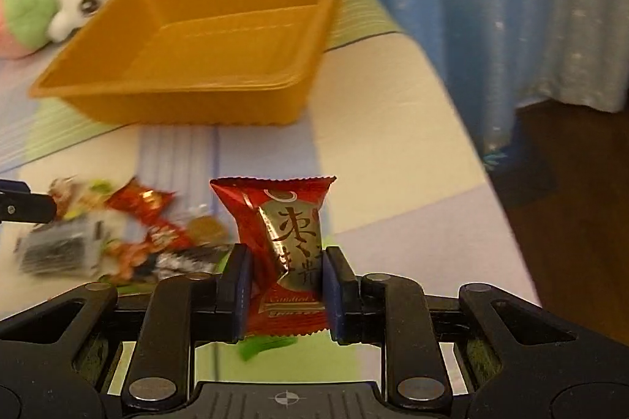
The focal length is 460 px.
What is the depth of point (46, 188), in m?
0.385
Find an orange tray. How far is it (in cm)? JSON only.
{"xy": [220, 37], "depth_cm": 45.5}
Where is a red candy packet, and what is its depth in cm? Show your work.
Pixel: (275, 214)
Edges: (272, 179), (273, 335)
Apparent span = √((273 − 272)² + (335 − 179)²) = 156 px
Real span ≈ 4.9 cm
Depth = focal length × real span ÷ apparent span = 460 × 4.9 ÷ 156 = 14.4 cm
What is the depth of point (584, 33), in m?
1.001
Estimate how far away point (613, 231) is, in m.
0.910
